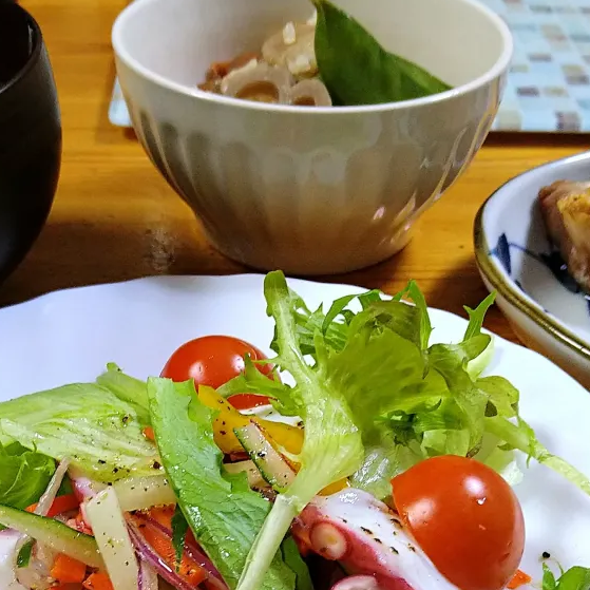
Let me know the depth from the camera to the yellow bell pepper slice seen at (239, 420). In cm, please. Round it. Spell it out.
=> Twenty-five centimetres.
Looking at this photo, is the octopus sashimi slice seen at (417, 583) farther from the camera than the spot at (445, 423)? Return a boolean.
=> False
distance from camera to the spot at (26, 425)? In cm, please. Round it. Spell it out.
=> Twenty-six centimetres.
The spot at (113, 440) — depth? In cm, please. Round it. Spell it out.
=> Twenty-five centimetres.
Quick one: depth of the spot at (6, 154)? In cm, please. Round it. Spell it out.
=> Twenty-seven centimetres.
